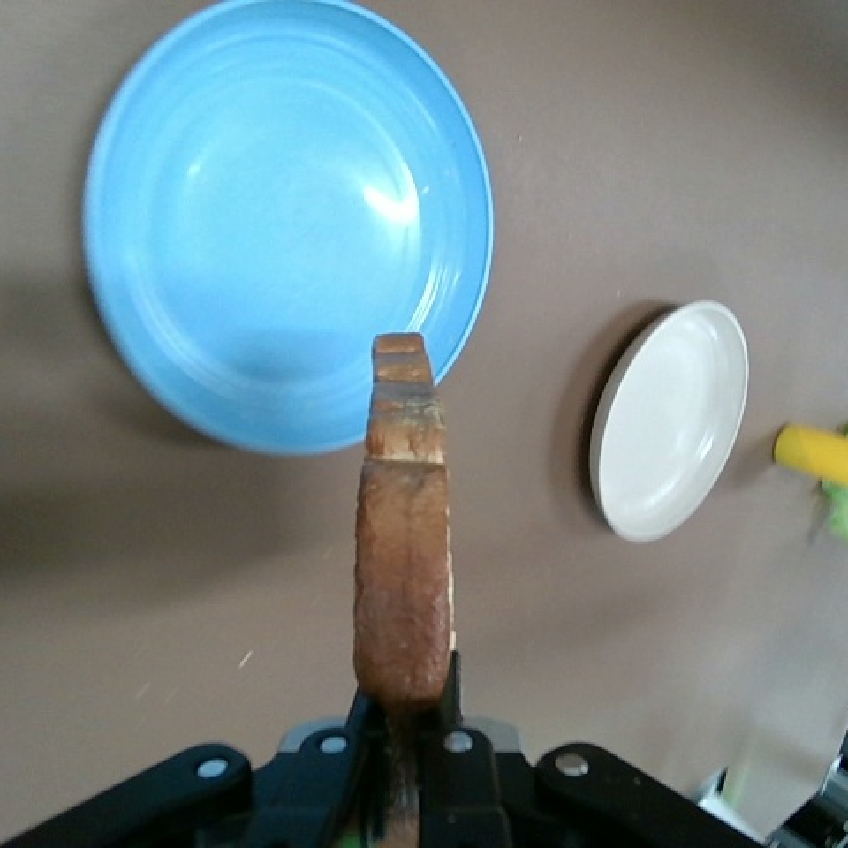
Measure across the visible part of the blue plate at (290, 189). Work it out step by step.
True size ≈ 19.9 cm
Edges: (85, 227), (492, 227)
Size in the image = 492 - 85 = 407 px
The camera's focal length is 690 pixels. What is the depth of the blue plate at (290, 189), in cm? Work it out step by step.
Depth = focal length × true size / size in the image = 690 × 19.9 / 407 = 33.7 cm
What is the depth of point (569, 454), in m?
0.522
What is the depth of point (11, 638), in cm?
30.0
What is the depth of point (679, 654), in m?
0.761
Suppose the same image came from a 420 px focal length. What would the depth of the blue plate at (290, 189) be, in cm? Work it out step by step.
Depth = focal length × true size / size in the image = 420 × 19.9 / 407 = 20.5 cm
